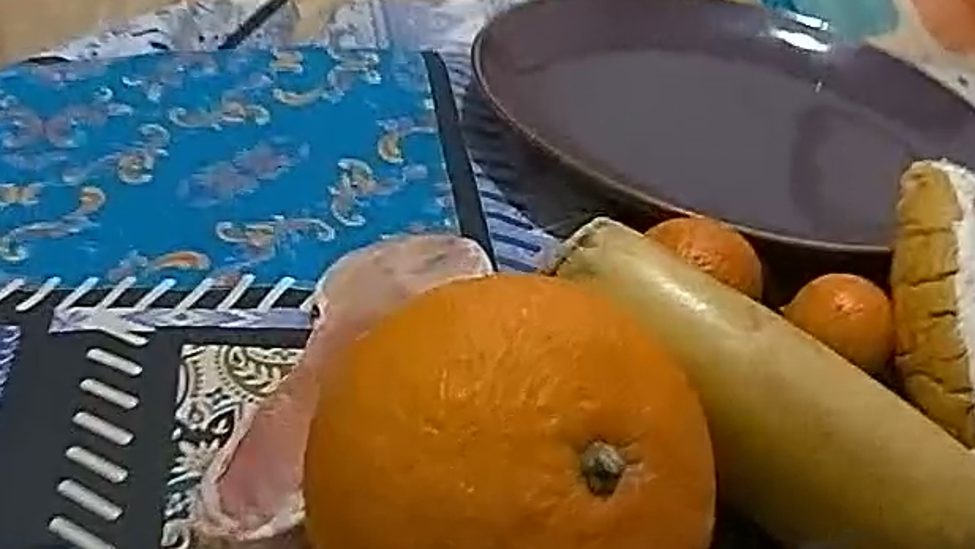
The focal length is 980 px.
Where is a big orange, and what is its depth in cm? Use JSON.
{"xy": [509, 484], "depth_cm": 12.9}
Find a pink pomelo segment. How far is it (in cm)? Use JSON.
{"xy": [277, 450], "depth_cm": 18.2}
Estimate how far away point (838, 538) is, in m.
0.162
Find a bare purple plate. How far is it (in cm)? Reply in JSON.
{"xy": [751, 133], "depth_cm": 32.9}
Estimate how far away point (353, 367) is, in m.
0.146
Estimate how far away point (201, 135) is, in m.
0.299
